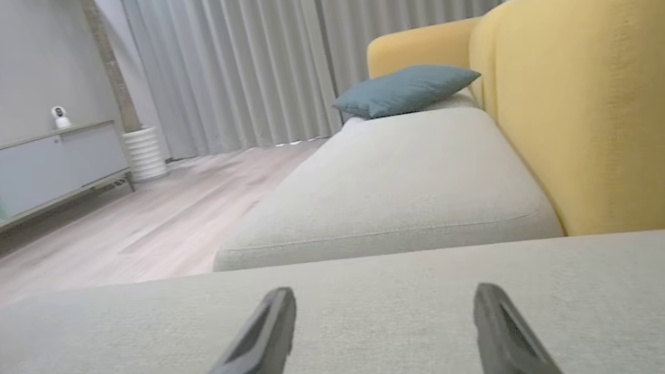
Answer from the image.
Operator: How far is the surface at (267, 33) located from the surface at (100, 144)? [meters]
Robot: 1.58 m
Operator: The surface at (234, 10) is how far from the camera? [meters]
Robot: 3.90 m
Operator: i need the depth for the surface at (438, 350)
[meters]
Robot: 0.27 m
